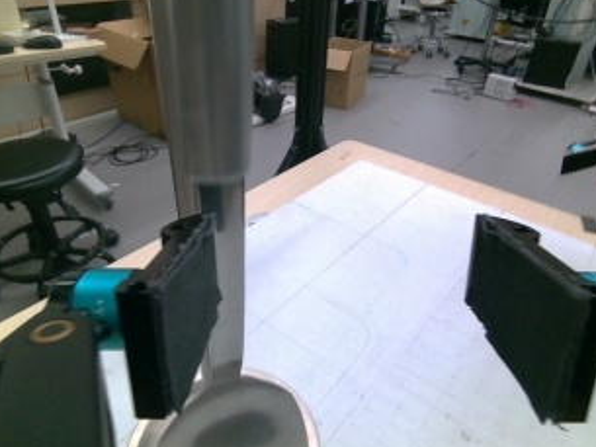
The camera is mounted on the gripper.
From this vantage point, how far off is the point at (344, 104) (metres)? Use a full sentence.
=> Seen from the camera, the point at (344, 104) lies at a depth of 2.79 metres.
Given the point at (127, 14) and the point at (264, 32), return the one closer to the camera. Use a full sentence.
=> Between the point at (127, 14) and the point at (264, 32), the one that comes first in depth is the point at (127, 14).
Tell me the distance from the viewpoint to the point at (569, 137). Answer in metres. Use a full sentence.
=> From the lens, the point at (569, 137) is about 2.60 metres away.
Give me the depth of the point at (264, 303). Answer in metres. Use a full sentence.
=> The camera's distance to the point at (264, 303) comes out to 0.46 metres.
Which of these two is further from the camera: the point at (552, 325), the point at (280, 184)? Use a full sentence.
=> Of the point at (552, 325) and the point at (280, 184), the one with the larger depth is the point at (280, 184).
